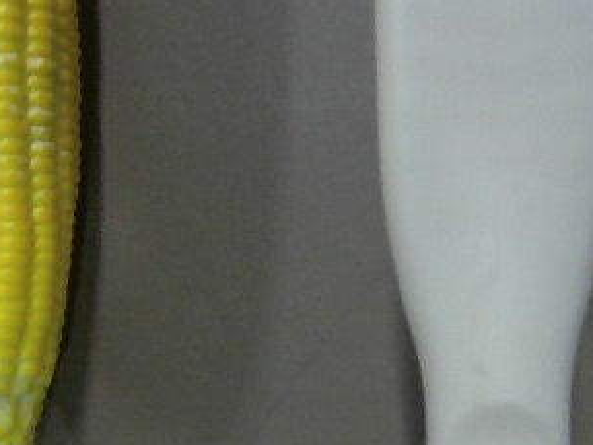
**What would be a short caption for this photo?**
Corn and a white object on grey

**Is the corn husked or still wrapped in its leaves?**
The visible part of the corn is husked, with its kernels exposed.

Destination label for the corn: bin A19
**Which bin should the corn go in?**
Bin A19

**How far off is the point at (492, 152) from whoever took this picture in centimeters? Just the number.**
11.9

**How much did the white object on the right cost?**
The photo can't tell.

